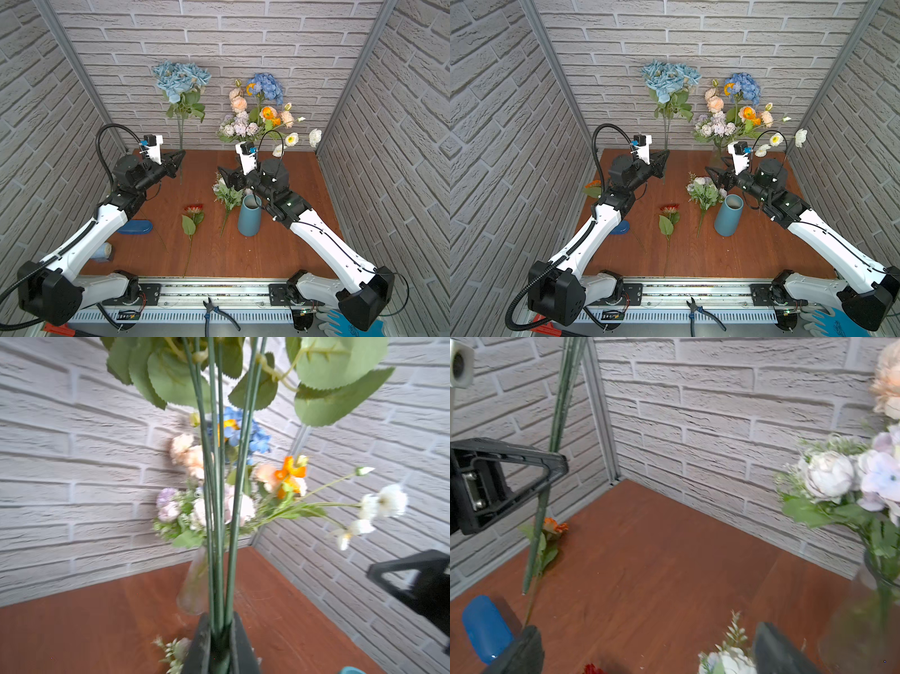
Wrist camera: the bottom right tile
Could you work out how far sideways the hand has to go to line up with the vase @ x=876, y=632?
283 millimetres to the right.
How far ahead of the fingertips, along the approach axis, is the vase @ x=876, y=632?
Still 152 millimetres.
